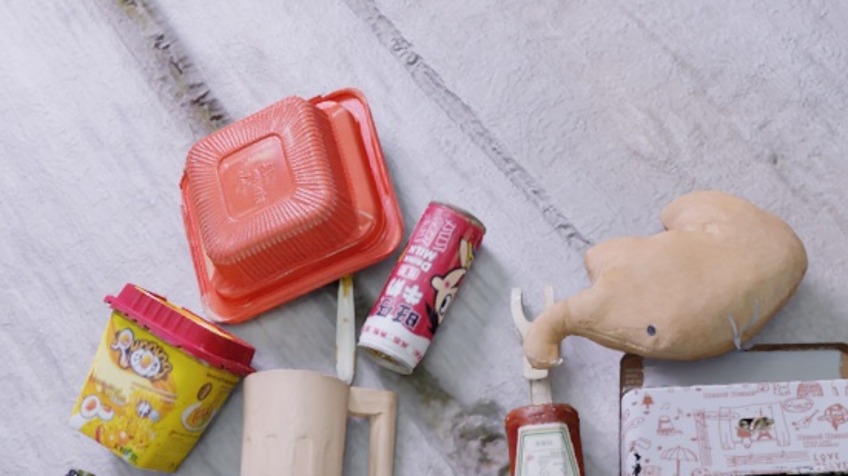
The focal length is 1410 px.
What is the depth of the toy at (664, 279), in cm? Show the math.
Opposite edges: (533, 366), (785, 221)
True size ≈ 21.3 cm
Apparent size = sqrt((785 - 533)^2 + (366 - 221)^2) = 291 px
Depth = focal length * true size / apparent size = 1410 * 21.3 / 291 = 103.2 cm
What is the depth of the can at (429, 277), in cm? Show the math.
Opposite edges: (462, 209), (381, 366)
True size ≈ 14.1 cm
Apparent size = sqrt((462 - 381)^2 + (366 - 209)^2) = 177 px
Depth = focal length * true size / apparent size = 1410 * 14.1 / 177 = 112.3 cm
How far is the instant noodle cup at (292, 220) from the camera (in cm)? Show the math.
Opposite edges: (187, 242), (386, 163)
True size ≈ 17.5 cm
Apparent size = sqrt((386 - 187)^2 + (242 - 163)^2) = 214 px
Depth = focal length * true size / apparent size = 1410 * 17.5 / 214 = 115.3 cm
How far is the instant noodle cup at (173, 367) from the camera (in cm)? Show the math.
Opposite edges: (105, 297), (245, 376)
True size ≈ 12.9 cm
Apparent size = sqrt((245 - 105)^2 + (376 - 297)^2) = 161 px
Depth = focal length * true size / apparent size = 1410 * 12.9 / 161 = 113.0 cm
